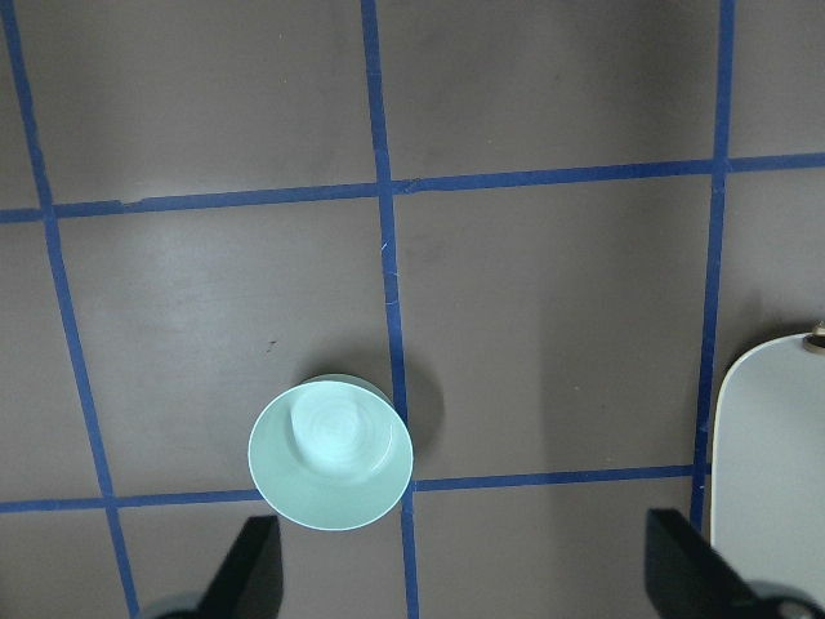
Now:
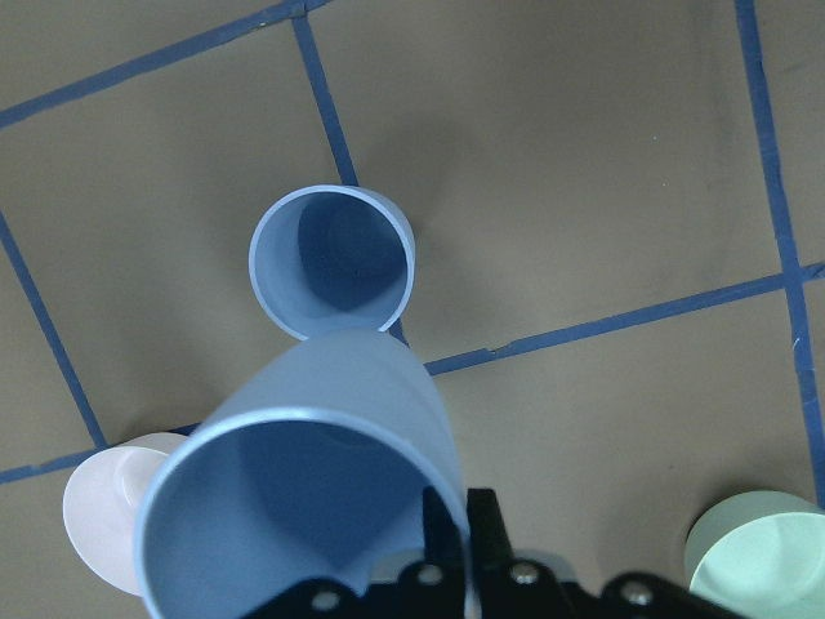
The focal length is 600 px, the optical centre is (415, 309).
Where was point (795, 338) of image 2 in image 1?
[384, 243]
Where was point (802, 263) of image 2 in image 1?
[393, 177]
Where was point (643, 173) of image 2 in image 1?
[269, 66]
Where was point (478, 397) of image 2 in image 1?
[109, 246]
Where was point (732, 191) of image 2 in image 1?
[341, 100]
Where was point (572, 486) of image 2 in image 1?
[188, 346]
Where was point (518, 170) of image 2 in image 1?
[162, 38]
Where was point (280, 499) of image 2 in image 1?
out of view
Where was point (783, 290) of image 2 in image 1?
[376, 198]
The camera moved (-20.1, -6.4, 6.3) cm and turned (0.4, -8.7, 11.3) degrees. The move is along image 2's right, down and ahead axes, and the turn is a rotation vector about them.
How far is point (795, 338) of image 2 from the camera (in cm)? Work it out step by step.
In image 1: (384, 243)
Lens distortion: small
Without the rotation = (384, 243) rotated by (-0.4, 8.7, -11.3) degrees = (463, 245)
Parallax in x = 463 - 795 = -332 px
Pixels from centre = 463 - 415 = 48 px
Depth = (focal length * move right - pixels from centre * move ahead) / parallax = (600 * (-20.1) - 48 * 6.3) / (-332) = (-12060 - 302.4) / (-332) = -12362.4 / (-332) = 37.2 cm
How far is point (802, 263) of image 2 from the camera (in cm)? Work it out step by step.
In image 1: (393, 177)
Lens distortion: small
Without the rotation = (393, 177) rotated by (-0.4, 8.7, -11.3) degrees = (459, 179)
Parallax in x = 459 - 802 = -343 px
Pixels from centre = 459 - 415 = 44 px
Depth = (focal length * move right - pixels from centre * move ahead) / parallax = (600 * (-20.1) - 44 * 6.3) / (-343) = (-12060 - 277.2) / (-343) = -12337.2 / (-343) = 36.0 cm
